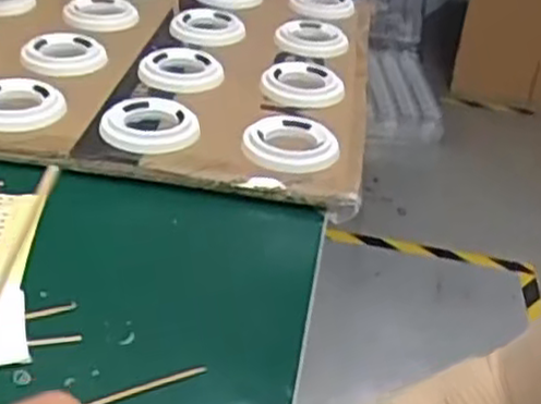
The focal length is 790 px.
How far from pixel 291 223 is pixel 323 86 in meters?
0.20

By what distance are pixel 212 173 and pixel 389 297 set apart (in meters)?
1.35

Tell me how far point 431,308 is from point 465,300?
0.299ft

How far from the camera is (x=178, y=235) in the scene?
1.723 ft

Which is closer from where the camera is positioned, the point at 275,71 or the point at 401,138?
the point at 275,71

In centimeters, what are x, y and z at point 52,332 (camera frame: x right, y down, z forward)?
(-11.6, 7.0, 42.7)

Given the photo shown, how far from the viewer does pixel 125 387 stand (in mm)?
409

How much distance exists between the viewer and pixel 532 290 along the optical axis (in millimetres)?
1883

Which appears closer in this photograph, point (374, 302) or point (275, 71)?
point (275, 71)

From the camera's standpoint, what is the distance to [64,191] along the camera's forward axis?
548 mm

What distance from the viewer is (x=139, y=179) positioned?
57.4cm

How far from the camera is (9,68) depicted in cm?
79.9

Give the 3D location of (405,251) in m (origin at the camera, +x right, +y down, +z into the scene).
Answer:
(0.334, 0.122, 1.960)

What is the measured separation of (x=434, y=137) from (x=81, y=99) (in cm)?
201.8

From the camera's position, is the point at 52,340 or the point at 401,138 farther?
the point at 401,138

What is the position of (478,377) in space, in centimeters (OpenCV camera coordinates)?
(9.8, 8.3, 37.1)

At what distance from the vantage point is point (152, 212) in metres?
0.55

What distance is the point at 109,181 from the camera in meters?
0.57

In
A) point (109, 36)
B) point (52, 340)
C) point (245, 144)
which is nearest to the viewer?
point (52, 340)

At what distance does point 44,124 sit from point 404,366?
132.8 centimetres

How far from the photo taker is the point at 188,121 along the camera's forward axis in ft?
1.97

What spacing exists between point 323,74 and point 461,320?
49.49 inches

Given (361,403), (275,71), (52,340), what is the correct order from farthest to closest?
(361,403), (275,71), (52,340)
